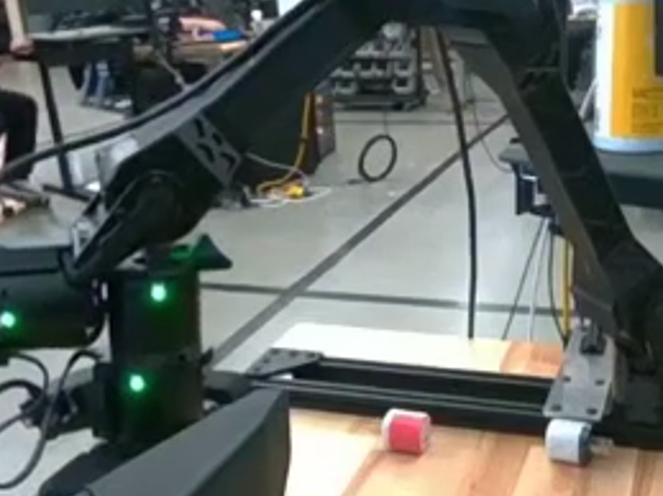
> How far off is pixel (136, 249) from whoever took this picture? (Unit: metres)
0.508
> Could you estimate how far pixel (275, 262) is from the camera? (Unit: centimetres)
381.0
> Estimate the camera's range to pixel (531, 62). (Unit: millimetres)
552
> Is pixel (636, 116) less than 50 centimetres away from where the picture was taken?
No
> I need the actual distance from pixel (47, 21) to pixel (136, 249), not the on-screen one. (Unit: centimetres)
408.7
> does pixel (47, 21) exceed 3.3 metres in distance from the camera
Yes
